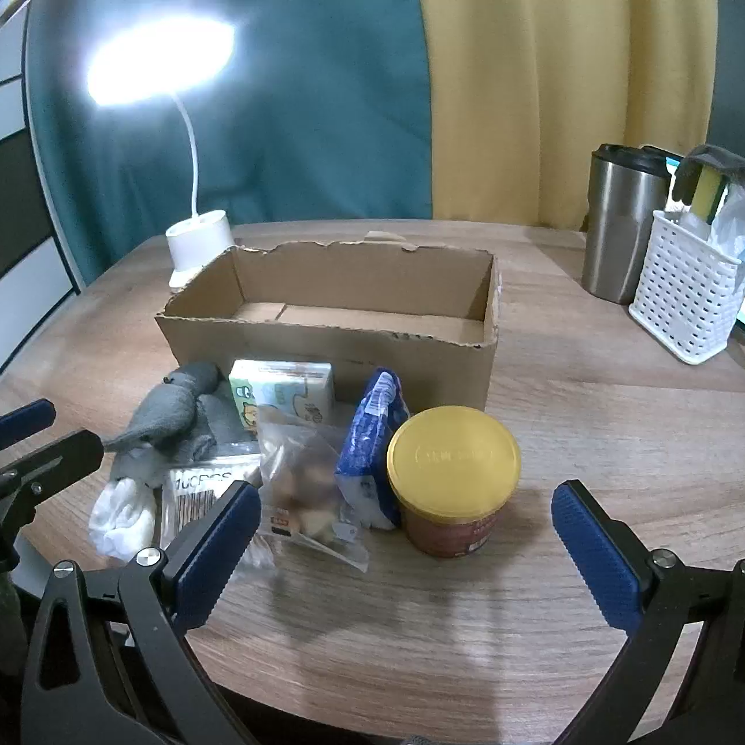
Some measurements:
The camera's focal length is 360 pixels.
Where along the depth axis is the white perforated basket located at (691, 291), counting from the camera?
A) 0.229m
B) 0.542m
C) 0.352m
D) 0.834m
A) 0.229m
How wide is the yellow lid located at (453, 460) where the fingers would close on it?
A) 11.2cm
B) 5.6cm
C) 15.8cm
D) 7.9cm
B) 5.6cm
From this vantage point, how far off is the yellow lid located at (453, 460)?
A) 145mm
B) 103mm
A) 145mm
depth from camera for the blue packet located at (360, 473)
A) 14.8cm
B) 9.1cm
A) 14.8cm
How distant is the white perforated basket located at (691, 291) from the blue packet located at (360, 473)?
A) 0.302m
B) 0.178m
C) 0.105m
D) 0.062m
A) 0.302m
